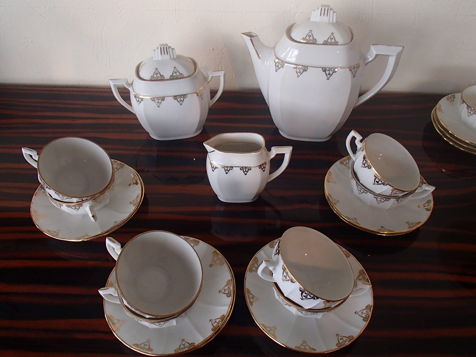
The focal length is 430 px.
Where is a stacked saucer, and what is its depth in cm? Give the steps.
Position in the image: (319, 295)
Edge pixels: (256, 254), (361, 331)
Span in pixels = √((361 - 256)² + (331 - 254)²) = 130 px
Real span ≈ 14.9 cm
Depth = focal length × real span / span in pixels = 430 × 14.9 / 130 = 49.3 cm
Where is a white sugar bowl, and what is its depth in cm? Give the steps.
Position in the image: (170, 94)
Edge pixels: (110, 80), (211, 105)
Span in pixels = √((211 - 110)² + (105 - 80)²) = 104 px
Real span ≈ 15.5 cm
Depth = focal length × real span / span in pixels = 430 × 15.5 / 104 = 64.1 cm
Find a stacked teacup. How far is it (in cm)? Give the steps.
Position in the image: (310, 273)
Edge pixels: (272, 251), (357, 295)
Span in pixels = √((357 - 272)² + (295 - 251)²) = 96 px
Real span ≈ 11.0 cm
Depth = focal length × real span / span in pixels = 430 × 11.0 / 96 = 49.3 cm
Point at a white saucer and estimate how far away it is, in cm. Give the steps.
Position in the image: (304, 326)
Edge pixels: (246, 297), (364, 328)
Span in pixels = √((364 - 246)² + (328 - 297)²) = 122 px
Real span ≈ 13.8 cm
Depth = focal length × real span / span in pixels = 430 × 13.8 / 122 = 48.6 cm
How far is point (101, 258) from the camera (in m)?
0.546
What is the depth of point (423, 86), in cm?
82.9
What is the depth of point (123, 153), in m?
0.688
